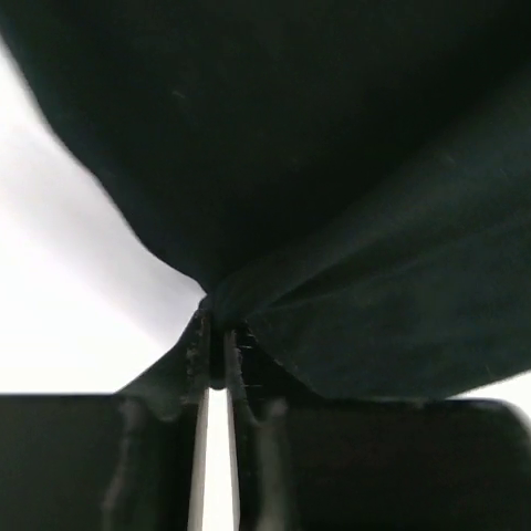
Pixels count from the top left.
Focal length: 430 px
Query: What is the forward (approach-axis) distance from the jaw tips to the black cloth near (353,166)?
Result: 3.3 cm forward.
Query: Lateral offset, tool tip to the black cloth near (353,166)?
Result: It comes to 4.4 cm right.
